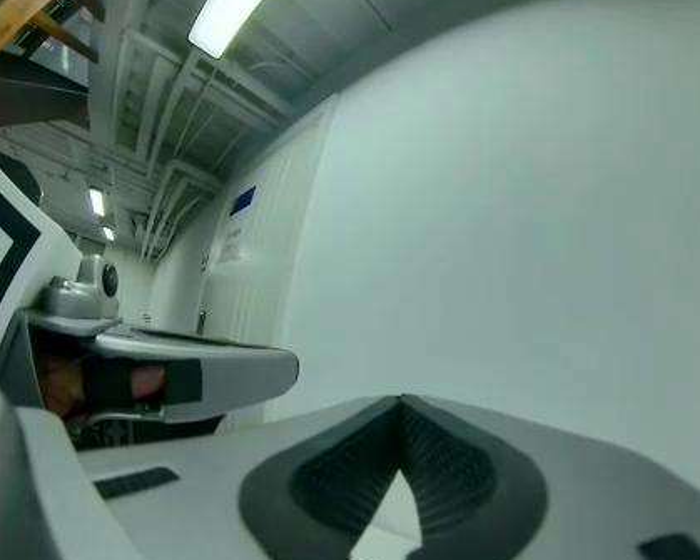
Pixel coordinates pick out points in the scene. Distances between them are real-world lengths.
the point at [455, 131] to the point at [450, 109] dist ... 7.6 cm
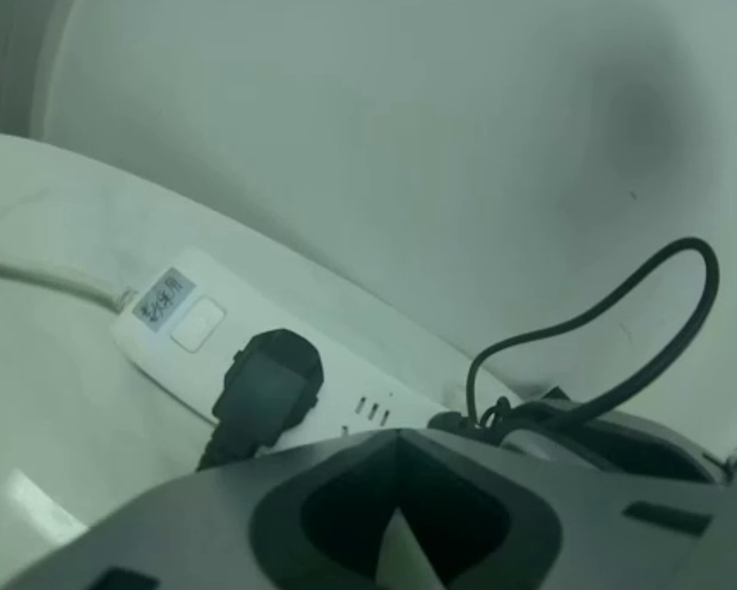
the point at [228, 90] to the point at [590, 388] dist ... 51.3 cm
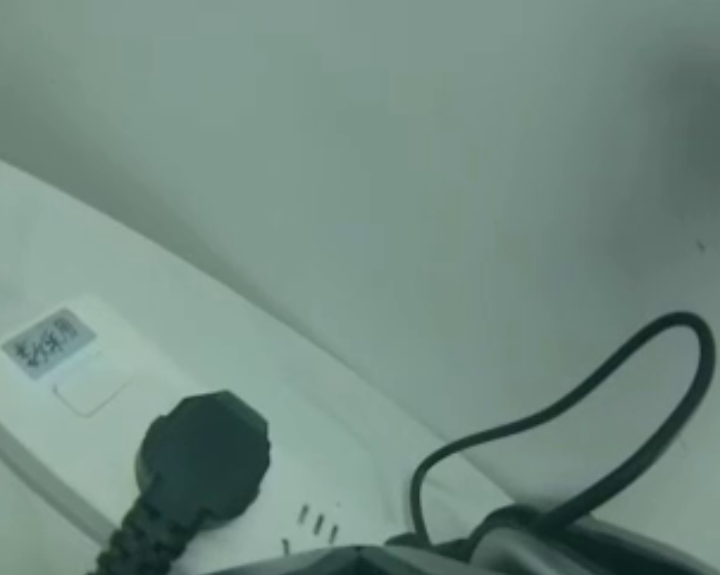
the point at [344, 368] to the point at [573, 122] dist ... 21.4 cm
